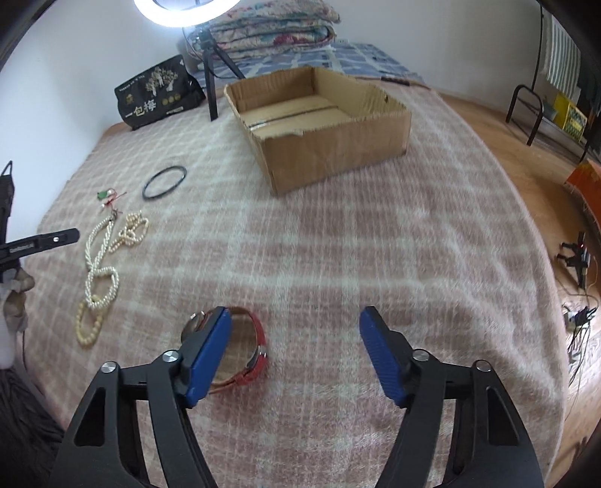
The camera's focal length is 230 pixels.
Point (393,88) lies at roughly 37.5 cm from the camera.
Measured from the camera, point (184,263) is 19.2 cm away.
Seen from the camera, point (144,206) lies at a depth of 24.8 cm.
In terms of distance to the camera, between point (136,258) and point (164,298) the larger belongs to point (136,258).
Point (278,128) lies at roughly 29.2 cm from the camera.
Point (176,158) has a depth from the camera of 29.9 cm.
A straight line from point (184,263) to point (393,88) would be 50.8 cm long.
